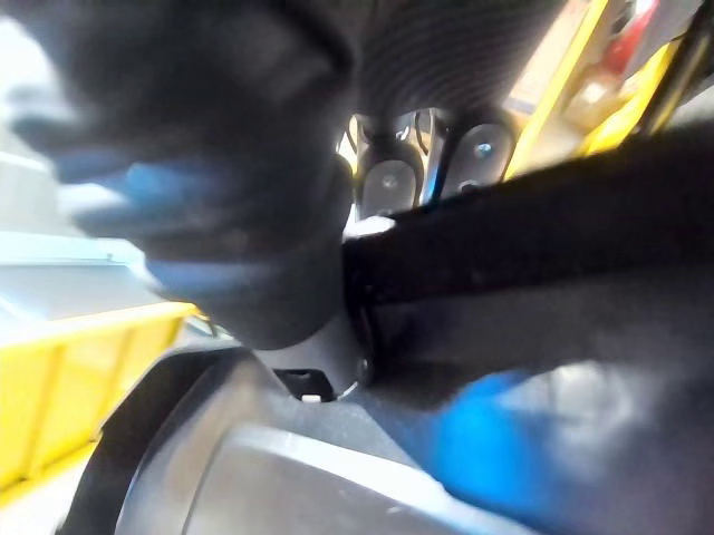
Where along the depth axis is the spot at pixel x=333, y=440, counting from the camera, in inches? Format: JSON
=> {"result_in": 5.3}
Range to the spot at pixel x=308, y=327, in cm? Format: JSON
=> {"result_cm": 7.8}
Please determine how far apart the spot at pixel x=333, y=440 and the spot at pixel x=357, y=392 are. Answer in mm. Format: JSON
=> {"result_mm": 35}
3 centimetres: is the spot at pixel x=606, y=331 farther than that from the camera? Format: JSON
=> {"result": true}
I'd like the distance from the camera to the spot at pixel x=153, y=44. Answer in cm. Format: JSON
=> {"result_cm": 3.5}
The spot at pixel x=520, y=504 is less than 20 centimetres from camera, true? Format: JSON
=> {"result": true}
